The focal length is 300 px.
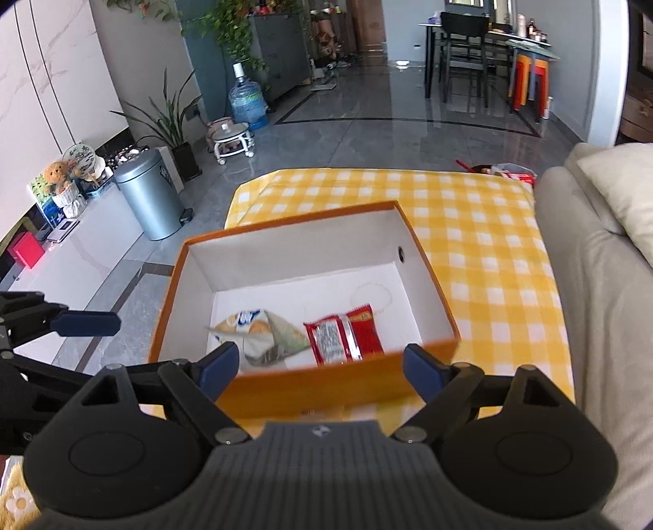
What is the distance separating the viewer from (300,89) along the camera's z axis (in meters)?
3.07

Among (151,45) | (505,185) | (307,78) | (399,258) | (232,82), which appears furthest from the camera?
(307,78)

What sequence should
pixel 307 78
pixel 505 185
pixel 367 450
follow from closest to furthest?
pixel 367 450
pixel 505 185
pixel 307 78

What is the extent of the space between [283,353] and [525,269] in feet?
1.28

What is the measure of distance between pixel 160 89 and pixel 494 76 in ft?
13.44

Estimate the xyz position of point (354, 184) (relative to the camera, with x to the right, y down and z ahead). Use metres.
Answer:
(0.066, -0.195, 0.630)

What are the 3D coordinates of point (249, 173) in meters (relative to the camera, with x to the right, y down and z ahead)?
(-0.426, -0.592, 1.666)

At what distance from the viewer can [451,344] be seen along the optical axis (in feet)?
0.79

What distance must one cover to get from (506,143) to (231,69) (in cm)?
224.8

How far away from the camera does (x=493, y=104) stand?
7.178 feet

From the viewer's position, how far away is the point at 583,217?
1.683ft

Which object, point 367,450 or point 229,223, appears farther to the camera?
point 229,223

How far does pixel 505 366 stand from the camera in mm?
317

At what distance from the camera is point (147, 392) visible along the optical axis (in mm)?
76

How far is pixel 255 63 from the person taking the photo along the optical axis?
209.6 cm

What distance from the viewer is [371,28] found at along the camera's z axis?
4.00m

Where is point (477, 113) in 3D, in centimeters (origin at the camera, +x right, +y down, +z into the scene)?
(126.5, -133.0, 201.6)

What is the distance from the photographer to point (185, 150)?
1.64 metres

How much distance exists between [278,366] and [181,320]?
5.25 inches

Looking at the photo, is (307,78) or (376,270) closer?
(376,270)

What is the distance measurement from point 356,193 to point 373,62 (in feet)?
15.05

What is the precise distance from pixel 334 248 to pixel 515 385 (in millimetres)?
363
